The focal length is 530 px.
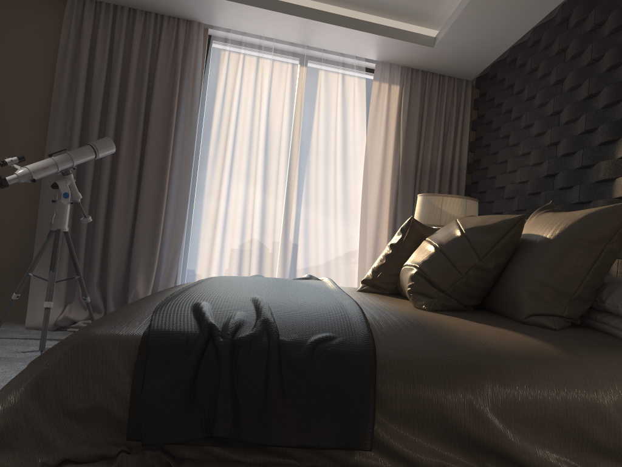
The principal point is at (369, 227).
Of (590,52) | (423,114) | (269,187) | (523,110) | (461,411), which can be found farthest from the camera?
(423,114)

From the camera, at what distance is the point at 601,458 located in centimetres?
140

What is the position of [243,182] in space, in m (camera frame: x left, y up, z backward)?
(1.05, 0.38, -4.47)

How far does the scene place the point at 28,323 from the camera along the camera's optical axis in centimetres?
381

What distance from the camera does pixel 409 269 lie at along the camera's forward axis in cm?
213

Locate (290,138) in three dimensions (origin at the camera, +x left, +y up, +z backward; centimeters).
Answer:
(68, 77, -459)

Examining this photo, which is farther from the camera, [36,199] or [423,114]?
[423,114]

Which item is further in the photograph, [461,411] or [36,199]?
[36,199]

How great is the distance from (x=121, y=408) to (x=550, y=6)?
339 cm

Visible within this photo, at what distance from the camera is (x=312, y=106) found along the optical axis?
15.2 ft

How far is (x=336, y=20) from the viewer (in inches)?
162

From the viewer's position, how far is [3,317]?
11.3ft

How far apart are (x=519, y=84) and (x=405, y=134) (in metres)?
1.25

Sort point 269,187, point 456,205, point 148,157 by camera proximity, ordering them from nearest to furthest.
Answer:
point 456,205 < point 148,157 < point 269,187

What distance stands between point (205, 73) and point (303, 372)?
367 cm

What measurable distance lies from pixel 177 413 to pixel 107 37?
380cm

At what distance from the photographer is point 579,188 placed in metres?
2.96

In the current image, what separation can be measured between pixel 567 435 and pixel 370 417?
1.75 ft

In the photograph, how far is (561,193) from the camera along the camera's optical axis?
320 cm

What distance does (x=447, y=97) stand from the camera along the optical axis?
503cm

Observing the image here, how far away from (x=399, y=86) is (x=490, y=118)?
93 centimetres

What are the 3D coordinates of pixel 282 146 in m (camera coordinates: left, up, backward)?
(0.75, 0.70, -4.61)

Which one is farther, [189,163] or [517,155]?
[189,163]
